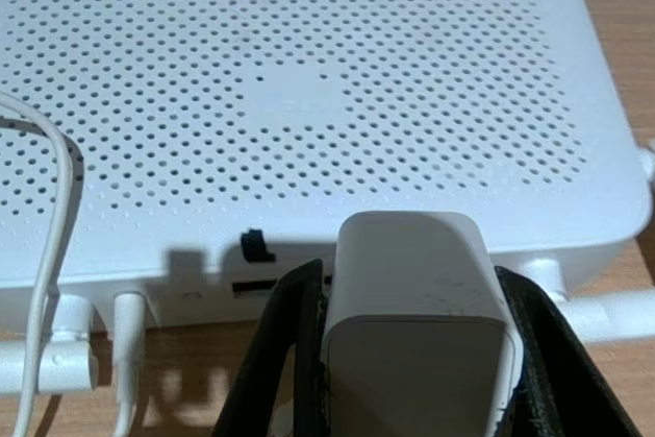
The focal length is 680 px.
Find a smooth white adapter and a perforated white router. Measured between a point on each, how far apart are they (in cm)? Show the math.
Smooth white adapter: at (420, 345), depth ≈ 8.8 cm
Perforated white router: at (286, 87), depth ≈ 17.9 cm
Difference in the image plane ≈ 7.0 cm
Depth difference = 17.9 − 8.8 = 9.1 cm
Distance = √(difference in the image plane² + depth difference²) = √(7.0² + 9.1²) = 11.5 cm
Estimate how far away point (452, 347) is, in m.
0.09
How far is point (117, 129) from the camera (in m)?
0.17
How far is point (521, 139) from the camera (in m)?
0.18
